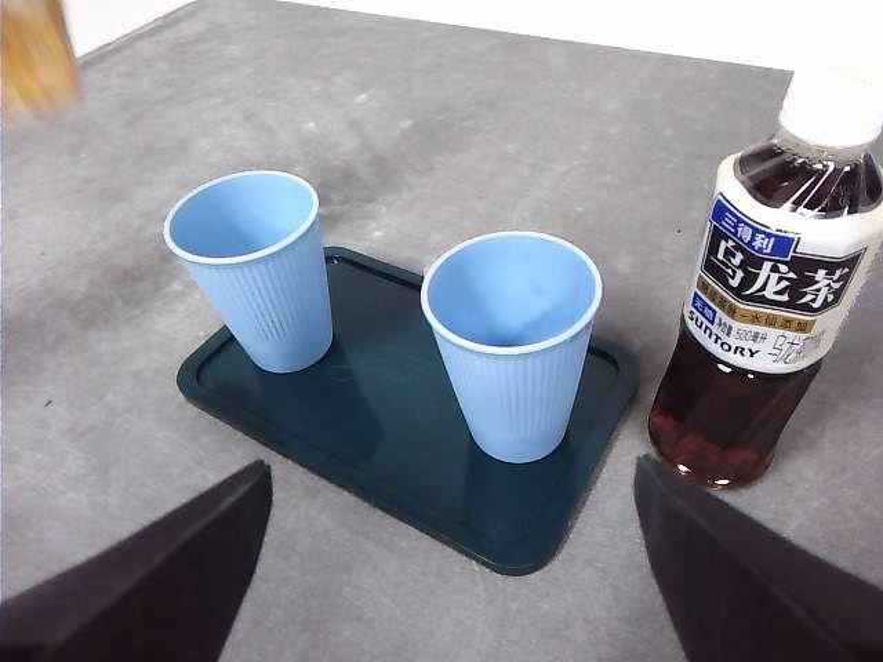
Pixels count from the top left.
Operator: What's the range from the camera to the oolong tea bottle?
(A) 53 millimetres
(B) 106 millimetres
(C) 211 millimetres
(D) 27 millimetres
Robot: C
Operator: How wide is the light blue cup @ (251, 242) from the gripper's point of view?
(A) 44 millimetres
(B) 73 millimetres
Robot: B
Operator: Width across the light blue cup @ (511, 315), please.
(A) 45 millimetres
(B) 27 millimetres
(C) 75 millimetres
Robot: C
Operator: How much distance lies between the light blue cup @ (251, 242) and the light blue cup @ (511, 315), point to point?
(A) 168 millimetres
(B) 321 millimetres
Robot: A
